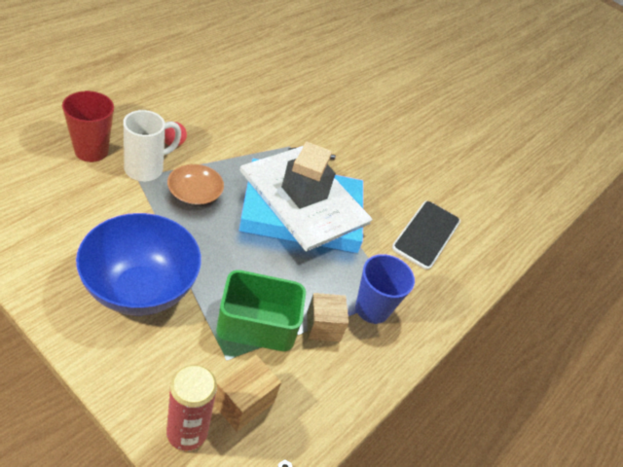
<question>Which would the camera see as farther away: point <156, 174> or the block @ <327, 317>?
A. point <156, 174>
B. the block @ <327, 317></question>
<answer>A</answer>
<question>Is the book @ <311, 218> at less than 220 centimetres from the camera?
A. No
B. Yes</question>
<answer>B</answer>
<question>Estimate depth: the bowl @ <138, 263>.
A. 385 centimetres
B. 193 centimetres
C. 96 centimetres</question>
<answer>C</answer>
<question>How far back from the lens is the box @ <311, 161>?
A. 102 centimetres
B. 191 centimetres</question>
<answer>A</answer>
